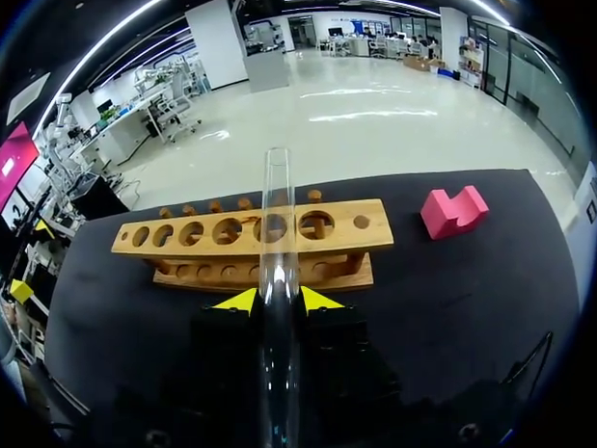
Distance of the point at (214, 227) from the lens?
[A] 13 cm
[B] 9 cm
[A] 13 cm
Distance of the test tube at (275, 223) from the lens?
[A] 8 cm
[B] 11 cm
[B] 11 cm
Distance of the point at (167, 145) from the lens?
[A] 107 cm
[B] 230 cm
[B] 230 cm
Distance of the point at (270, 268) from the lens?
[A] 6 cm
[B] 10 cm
[B] 10 cm
